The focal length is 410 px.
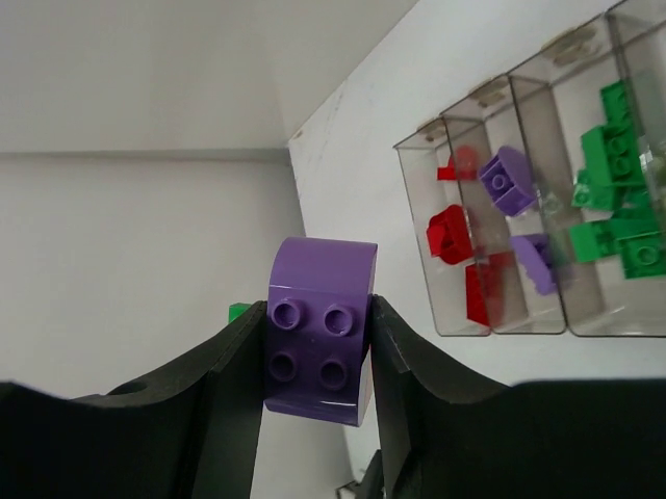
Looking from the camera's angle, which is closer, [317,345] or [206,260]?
[317,345]

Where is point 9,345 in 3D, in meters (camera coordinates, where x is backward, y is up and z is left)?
(-0.642, -0.147, 0.514)

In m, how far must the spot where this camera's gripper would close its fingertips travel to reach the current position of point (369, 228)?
0.507

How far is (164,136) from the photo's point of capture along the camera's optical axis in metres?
0.720

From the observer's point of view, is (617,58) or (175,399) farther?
(617,58)

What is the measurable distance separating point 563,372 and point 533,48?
1.035 ft

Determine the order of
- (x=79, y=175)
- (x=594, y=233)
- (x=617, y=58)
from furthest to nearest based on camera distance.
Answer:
(x=79, y=175), (x=594, y=233), (x=617, y=58)

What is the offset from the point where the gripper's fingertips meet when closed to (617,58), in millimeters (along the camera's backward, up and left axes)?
(-129, 152, -199)

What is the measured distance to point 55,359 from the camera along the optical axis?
667mm

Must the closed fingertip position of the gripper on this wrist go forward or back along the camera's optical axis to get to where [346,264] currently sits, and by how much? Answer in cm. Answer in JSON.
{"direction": "back", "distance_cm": 2.1}

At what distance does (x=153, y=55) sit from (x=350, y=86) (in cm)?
28.9

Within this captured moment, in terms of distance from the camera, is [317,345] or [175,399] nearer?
[175,399]

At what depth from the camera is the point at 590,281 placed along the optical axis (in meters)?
0.360

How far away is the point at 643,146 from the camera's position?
0.889 feet

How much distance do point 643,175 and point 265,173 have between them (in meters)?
0.740

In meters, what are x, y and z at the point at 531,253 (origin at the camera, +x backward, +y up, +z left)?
(-0.377, -0.001, -0.181)

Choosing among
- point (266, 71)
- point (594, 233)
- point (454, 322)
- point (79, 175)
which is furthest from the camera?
point (79, 175)

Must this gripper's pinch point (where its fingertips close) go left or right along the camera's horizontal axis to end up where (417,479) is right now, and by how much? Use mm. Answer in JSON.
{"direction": "right", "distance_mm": 19}

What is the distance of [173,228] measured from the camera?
0.800m

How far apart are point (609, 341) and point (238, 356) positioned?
14.93 inches

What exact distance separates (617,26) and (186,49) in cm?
44.4

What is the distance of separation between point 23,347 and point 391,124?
26.40 inches

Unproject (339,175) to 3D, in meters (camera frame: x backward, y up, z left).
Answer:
(-0.706, 0.133, -0.008)

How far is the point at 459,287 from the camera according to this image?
0.490 meters

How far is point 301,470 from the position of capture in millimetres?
830

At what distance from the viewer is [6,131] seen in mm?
604

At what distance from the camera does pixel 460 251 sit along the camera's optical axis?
0.443 meters
